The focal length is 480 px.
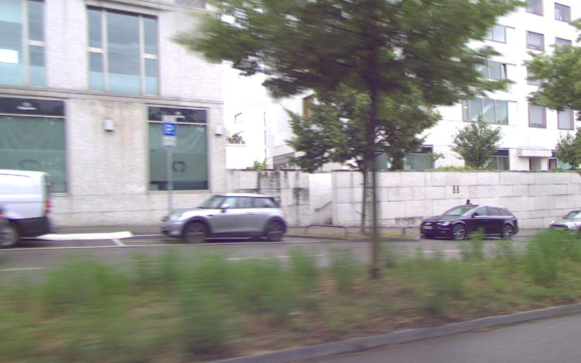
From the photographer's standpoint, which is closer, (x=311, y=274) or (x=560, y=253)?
(x=311, y=274)

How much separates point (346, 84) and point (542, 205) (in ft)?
94.7

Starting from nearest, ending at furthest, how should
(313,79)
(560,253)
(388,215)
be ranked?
(313,79)
(560,253)
(388,215)

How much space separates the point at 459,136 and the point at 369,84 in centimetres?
2512

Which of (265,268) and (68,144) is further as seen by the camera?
(68,144)

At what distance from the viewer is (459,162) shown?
115 ft

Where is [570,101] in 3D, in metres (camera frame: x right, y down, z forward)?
(6.55, -1.81, 10.76)

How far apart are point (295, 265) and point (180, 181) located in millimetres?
15995

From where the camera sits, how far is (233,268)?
6043 mm

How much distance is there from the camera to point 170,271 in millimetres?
6098

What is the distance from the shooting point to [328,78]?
278 inches

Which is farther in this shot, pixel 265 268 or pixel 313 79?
pixel 313 79

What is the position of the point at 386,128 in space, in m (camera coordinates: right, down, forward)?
(3.38, -1.77, 16.57)

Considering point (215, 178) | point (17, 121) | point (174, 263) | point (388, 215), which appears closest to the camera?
point (174, 263)

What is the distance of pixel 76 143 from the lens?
766 inches

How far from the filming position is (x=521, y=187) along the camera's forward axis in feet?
101

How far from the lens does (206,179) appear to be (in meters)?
21.6

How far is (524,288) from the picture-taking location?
6.50m

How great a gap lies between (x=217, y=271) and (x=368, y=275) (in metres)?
2.02

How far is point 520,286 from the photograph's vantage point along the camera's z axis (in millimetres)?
6756

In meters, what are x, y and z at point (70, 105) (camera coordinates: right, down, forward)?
(-8.55, -2.85, 19.39)

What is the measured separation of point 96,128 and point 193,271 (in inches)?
610

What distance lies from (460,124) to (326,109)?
74.1 ft
